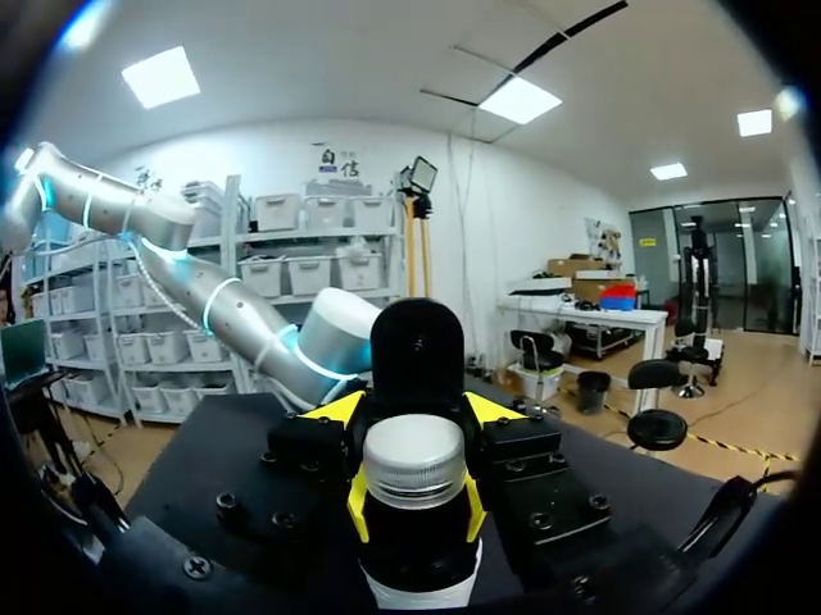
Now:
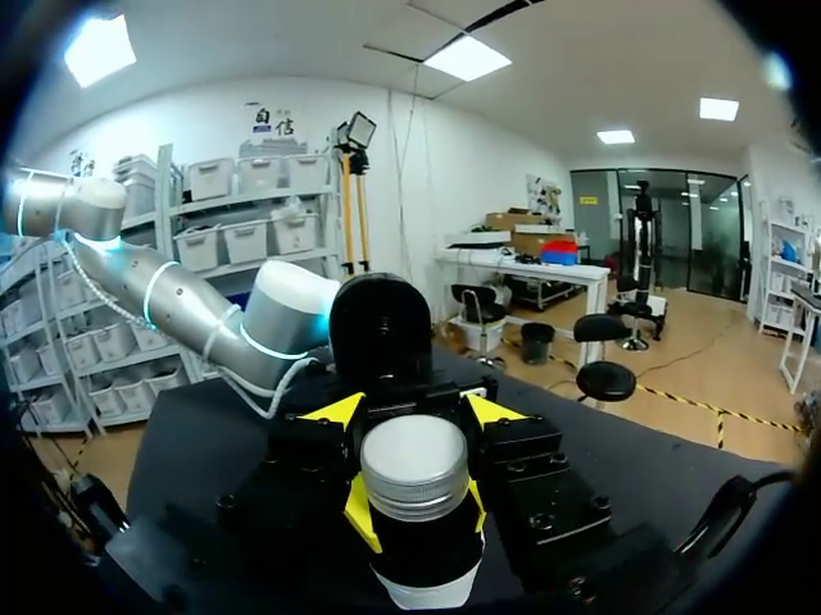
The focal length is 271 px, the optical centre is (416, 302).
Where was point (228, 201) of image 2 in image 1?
[295, 235]
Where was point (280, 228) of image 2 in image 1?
[344, 266]
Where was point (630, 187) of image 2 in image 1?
[686, 225]
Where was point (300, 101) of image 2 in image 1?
[364, 144]
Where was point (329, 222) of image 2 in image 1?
[393, 263]
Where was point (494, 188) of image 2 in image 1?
[556, 234]
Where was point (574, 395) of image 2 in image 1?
[625, 444]
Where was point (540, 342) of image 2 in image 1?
[596, 391]
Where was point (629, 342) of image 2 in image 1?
[685, 390]
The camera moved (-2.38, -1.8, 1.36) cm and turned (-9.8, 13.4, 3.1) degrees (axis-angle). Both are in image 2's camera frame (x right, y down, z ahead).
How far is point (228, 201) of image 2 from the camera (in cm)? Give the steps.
In image 1: (295, 235)
Lens distortion: too large to triangulate
Estimated depth ≈ 123.8 cm
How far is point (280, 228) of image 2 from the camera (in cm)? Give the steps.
In image 1: (344, 266)
Lens distortion: too large to triangulate
Estimated depth ≈ 142.5 cm
